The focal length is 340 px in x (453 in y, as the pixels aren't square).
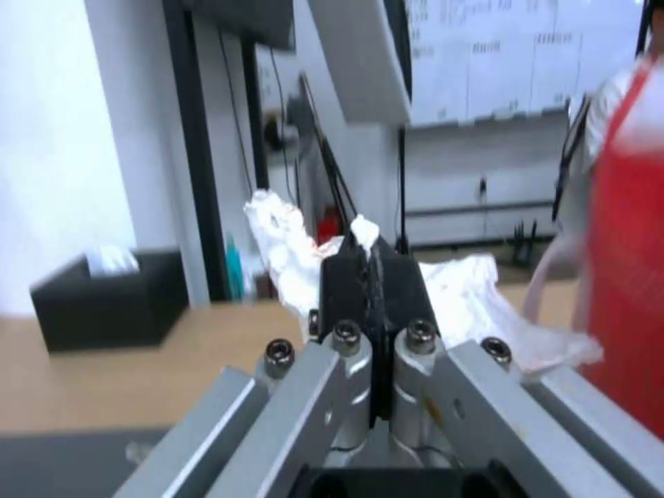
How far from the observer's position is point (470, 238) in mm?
2871

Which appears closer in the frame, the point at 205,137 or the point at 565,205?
the point at 205,137

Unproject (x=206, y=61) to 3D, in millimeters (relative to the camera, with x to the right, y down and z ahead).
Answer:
(-352, -389, 931)

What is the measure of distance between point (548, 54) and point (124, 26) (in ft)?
8.79

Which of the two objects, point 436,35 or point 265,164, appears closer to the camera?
point 265,164

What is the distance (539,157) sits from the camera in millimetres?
2661

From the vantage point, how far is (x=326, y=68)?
2.60 metres

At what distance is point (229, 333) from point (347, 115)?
4.743 feet

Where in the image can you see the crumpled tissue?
(290,243)

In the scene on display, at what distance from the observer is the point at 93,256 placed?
0.60 metres

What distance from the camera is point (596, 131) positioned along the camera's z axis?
1.52 m

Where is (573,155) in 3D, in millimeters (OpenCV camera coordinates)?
(1199, -348, 1664)

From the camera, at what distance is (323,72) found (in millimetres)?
2608

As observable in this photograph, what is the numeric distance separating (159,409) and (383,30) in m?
1.27

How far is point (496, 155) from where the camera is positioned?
267.7cm

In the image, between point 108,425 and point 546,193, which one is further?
point 546,193

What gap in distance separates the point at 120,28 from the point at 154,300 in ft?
1.28

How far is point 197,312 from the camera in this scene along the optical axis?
2.146 feet
